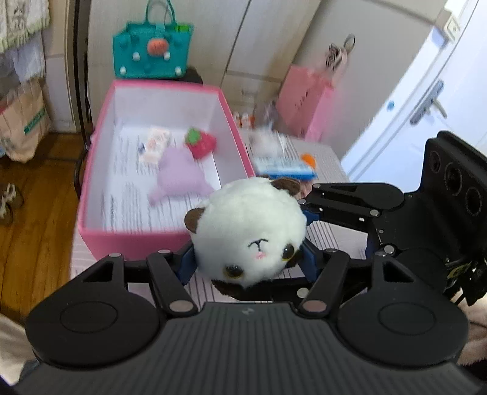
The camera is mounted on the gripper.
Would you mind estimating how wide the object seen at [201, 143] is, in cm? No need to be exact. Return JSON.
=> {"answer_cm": 5}
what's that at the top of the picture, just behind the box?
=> it's a teal bag with handles.
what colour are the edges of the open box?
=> the edges of the box are pink.
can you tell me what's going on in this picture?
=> a black gripper is holding a round white plush panda over a table, with an open box holding a few soft items behind it and some bags further back.
